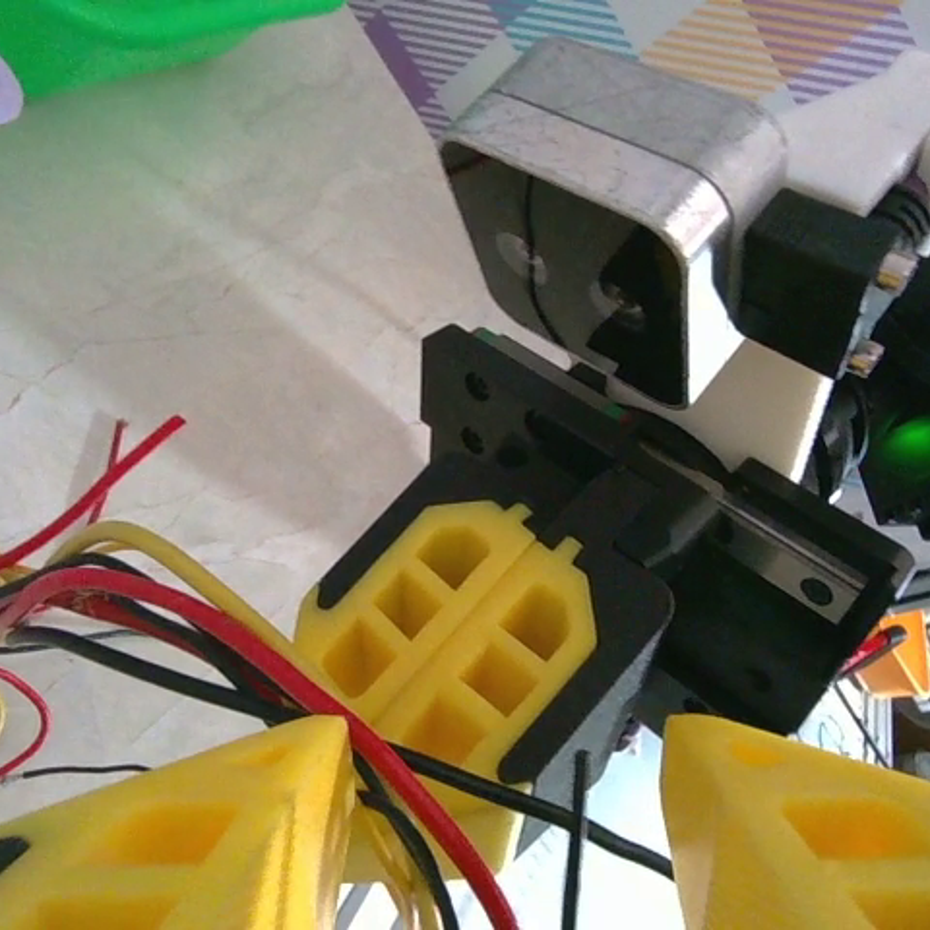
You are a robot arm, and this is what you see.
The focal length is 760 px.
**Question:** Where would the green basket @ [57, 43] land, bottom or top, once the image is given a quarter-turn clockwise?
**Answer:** top

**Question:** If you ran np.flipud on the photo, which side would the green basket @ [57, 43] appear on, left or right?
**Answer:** left

